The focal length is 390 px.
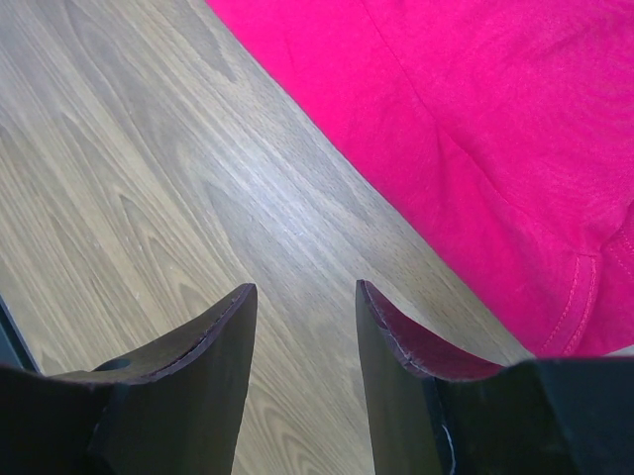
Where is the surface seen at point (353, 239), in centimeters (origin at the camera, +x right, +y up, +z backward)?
(2.0, 0.0, -23.3)

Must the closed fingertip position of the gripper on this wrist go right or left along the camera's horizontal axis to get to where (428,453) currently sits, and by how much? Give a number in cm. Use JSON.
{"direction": "right", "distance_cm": 2.2}

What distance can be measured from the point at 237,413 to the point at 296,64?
19.7 centimetres

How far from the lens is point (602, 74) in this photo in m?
0.17

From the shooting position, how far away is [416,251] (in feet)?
0.72

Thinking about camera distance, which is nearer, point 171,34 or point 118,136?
point 171,34

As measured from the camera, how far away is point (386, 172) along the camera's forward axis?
217 mm

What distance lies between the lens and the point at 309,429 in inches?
9.81

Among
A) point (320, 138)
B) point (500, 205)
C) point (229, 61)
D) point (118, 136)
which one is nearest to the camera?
point (500, 205)

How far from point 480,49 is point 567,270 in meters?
0.12

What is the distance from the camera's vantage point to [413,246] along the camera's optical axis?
0.22 metres

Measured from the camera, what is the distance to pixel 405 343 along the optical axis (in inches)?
3.38

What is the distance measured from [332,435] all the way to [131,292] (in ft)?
0.61

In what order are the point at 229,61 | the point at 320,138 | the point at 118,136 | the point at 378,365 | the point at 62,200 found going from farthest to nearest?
1. the point at 62,200
2. the point at 118,136
3. the point at 229,61
4. the point at 320,138
5. the point at 378,365

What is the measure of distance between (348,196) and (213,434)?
0.542ft

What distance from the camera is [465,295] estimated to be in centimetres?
21.0

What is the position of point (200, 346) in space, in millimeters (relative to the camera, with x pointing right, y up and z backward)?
(-26, -23, -86)

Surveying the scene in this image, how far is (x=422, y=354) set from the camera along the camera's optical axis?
0.261 ft

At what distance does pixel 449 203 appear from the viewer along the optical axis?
20.3 centimetres

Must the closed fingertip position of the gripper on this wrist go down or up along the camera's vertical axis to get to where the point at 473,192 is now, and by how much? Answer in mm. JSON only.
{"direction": "up", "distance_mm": 43}

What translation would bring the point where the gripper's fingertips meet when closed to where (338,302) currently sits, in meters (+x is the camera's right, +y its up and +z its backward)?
(0.017, -0.019, -0.089)

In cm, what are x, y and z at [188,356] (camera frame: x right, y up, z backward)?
(-2.7, -2.4, -8.0)

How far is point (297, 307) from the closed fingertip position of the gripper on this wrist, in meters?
0.10

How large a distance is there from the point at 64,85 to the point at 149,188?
0.13 m

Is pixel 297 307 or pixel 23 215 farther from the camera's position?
pixel 23 215

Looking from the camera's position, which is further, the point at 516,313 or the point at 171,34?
the point at 171,34

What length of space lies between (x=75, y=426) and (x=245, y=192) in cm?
22.3
